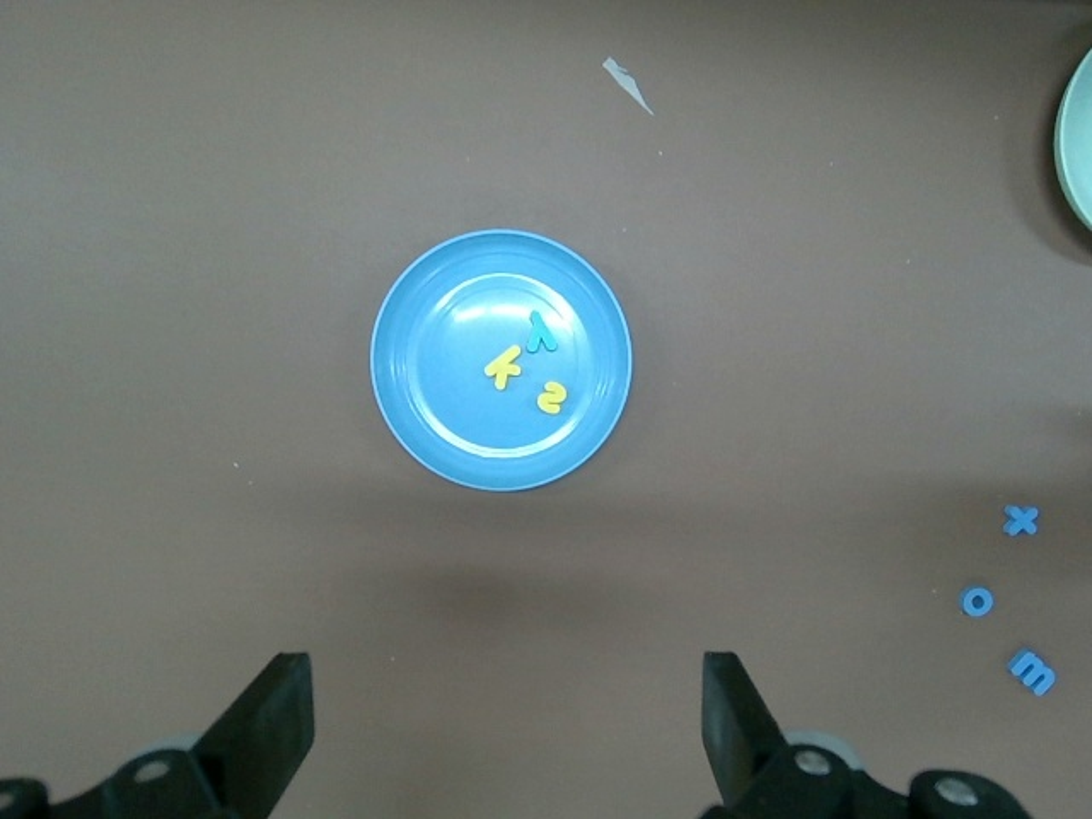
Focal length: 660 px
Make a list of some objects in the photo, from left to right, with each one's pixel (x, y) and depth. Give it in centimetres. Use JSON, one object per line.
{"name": "blue plate", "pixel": [500, 360], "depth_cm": 51.9}
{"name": "yellow number 2", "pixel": [550, 401], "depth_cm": 52.2}
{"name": "white paper scrap", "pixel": [616, 70], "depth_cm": 51.1}
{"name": "blue letter o", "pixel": [975, 601], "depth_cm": 55.3}
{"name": "blue letter x", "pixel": [1022, 519], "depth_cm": 54.9}
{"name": "blue letter m", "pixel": [1028, 667], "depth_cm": 55.7}

